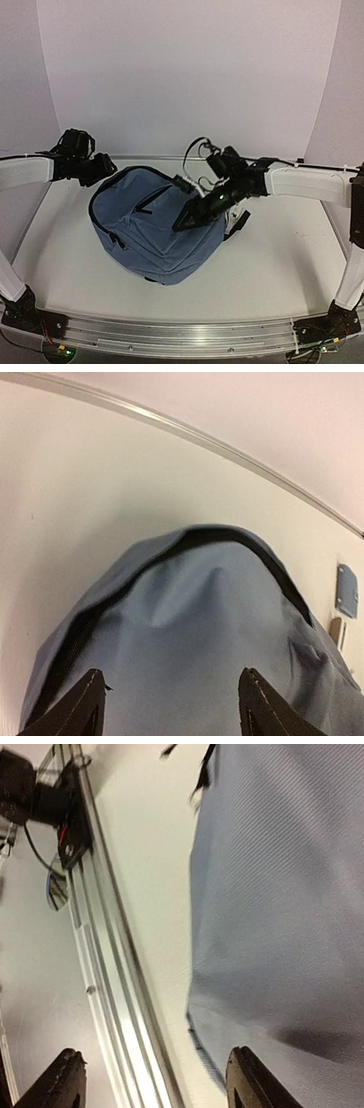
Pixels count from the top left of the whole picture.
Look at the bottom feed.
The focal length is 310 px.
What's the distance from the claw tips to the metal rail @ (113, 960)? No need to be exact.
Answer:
I'd put it at 26 centimetres.
